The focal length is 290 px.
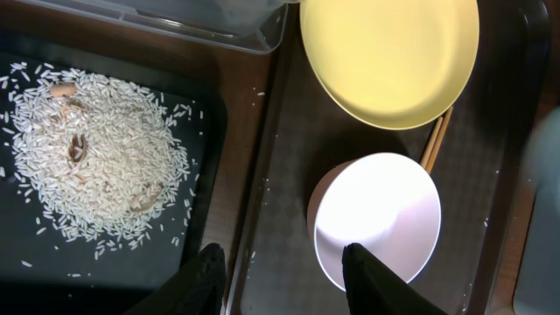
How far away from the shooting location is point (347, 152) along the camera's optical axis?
26.7 cm

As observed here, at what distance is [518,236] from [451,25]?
26.7 centimetres

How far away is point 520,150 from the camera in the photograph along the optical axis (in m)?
0.328

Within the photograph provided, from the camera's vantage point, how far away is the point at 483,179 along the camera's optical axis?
0.320 meters

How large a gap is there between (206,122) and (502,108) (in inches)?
12.80

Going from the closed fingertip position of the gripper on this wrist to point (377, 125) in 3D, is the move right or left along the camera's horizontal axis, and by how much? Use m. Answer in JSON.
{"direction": "right", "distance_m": 0.086}

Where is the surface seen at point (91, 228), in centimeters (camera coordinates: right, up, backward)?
(-14.3, -5.3, -21.0)

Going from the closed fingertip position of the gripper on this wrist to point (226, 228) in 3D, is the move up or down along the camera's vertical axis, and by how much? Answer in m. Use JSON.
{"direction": "down", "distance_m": 0.027}

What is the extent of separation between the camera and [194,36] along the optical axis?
0.214m

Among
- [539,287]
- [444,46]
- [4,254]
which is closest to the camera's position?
[4,254]

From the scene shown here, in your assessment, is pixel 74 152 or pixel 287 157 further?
pixel 287 157

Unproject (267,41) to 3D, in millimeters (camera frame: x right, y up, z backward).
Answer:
(-12, 95, -231)

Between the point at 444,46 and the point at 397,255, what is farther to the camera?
the point at 444,46

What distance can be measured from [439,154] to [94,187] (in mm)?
318

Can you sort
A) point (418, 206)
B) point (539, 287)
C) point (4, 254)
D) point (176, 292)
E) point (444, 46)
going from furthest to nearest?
1. point (539, 287)
2. point (444, 46)
3. point (418, 206)
4. point (4, 254)
5. point (176, 292)

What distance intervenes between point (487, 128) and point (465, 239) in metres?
0.128

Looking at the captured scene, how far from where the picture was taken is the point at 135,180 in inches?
8.34

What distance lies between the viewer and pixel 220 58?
0.230m

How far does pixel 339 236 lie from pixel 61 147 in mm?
235

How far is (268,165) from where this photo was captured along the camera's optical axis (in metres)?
0.246

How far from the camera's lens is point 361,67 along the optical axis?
26.3 cm

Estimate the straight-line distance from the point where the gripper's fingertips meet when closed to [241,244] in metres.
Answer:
0.159

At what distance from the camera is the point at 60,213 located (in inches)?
8.01

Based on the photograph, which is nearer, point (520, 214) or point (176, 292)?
point (176, 292)

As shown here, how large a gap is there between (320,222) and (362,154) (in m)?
0.076

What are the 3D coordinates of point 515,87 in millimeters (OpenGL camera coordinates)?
(267, 82, -322)

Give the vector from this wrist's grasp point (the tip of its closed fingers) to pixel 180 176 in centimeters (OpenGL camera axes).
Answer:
(-8.0, 1.9, -13.1)
